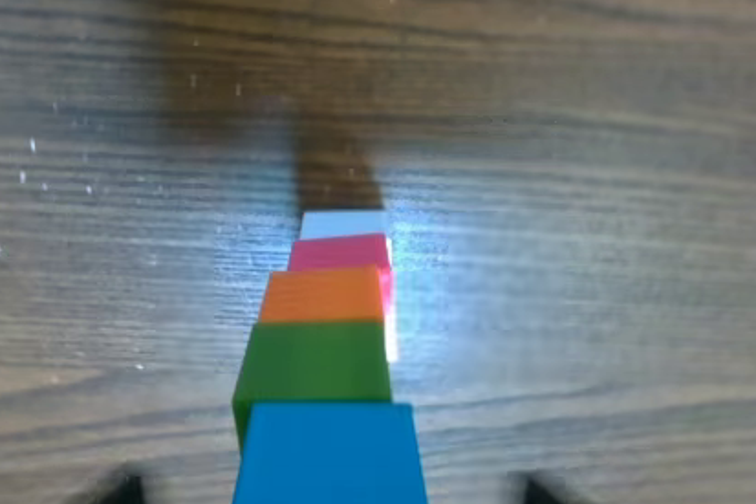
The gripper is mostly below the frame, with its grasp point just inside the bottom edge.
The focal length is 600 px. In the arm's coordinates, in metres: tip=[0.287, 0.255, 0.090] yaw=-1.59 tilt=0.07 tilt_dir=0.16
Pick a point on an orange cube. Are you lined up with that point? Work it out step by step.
Orange cube: at (328, 295)
Spot straight below the gripper: (339, 268)
Offset right in the picture ~ -0.002 m
Offset up in the picture ~ 0.021 m (measured in the arm's xy plane; from this camera angle, the point appears below the landing spot)
Picture right, in the arm's axes = (cos(yaw), sin(yaw)) = (cos(-1.59), sin(-1.59)) = (-0.019, -1.000)
Picture up, in the arm's axes = (-sin(yaw), cos(yaw)) = (1.000, -0.019)
Move = offset right * picture right + offset up * picture up = -0.002 * (-0.019, -1.000) + 0.021 * (1.000, -0.019) = (0.021, 0.002) m
New position = tip + move = (0.287, 0.255) + (0.021, 0.002) = (0.308, 0.257) m
Distance to move = sqrt(0.021**2 + 0.002**2) = 0.021 m
Lined up (within 0.02 m)? 0.021 >= 0.02, so no
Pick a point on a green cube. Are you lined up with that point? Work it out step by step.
Green cube: at (313, 361)
Spot straight below the gripper: (339, 268)
Offset right in the picture ~ -0.003 m
Offset up in the picture ~ 0.018 m (measured in the arm's xy plane; from this camera angle, the point appears below the landing spot)
Picture right, in the arm's axes = (cos(yaw), sin(yaw)) = (cos(-1.59), sin(-1.59)) = (-0.019, -1.000)
Picture up, in the arm's axes = (-sin(yaw), cos(yaw)) = (1.000, -0.019)
Move = offset right * picture right + offset up * picture up = -0.003 * (-0.019, -1.000) + 0.018 * (1.000, -0.019) = (0.018, 0.003) m
New position = tip + move = (0.287, 0.255) + (0.018, 0.003) = (0.305, 0.258) m
Distance to move = sqrt(0.018**2 + 0.003**2) = 0.018 m
Lined up (within 0.02 m)? 0.018 < 0.02, so yes
